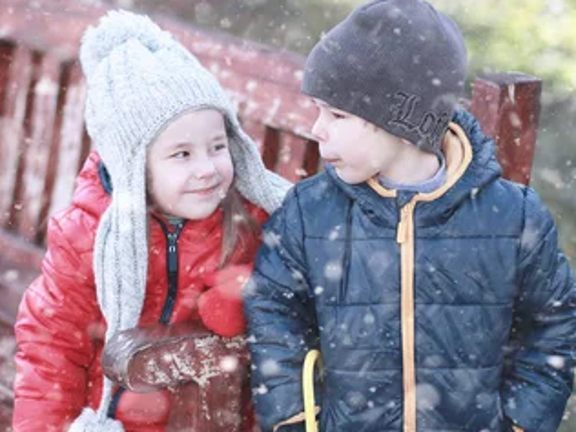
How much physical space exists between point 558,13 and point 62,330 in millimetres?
5432

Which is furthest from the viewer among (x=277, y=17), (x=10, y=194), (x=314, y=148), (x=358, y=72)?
(x=277, y=17)

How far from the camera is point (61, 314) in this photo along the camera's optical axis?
3049mm

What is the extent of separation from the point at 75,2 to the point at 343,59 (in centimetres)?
220

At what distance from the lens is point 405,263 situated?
9.41 feet

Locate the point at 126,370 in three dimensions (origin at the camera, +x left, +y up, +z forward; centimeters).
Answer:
(29, -28, 273)

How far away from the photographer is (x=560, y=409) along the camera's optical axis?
300cm

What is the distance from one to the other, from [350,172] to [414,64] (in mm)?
243

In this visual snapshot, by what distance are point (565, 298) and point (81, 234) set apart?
0.98 meters

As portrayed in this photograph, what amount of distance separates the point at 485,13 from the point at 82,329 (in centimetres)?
592

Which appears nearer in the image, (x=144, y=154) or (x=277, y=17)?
(x=144, y=154)

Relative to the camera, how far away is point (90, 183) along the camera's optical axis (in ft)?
10.5

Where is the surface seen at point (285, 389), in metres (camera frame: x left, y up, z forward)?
(0.01, -0.34, 2.90)

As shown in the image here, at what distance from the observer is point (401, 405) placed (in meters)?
2.90

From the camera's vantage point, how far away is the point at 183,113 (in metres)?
3.02

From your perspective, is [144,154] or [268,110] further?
[268,110]

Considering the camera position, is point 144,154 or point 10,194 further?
point 10,194

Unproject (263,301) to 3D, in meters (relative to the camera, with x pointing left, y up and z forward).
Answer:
(0.05, -0.17, 2.93)

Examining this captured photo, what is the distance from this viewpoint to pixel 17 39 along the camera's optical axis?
503cm

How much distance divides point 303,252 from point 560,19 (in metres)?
5.26

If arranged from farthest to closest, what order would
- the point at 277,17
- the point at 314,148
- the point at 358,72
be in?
the point at 277,17 → the point at 314,148 → the point at 358,72

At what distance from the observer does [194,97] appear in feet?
9.90

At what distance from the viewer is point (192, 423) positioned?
9.57 ft
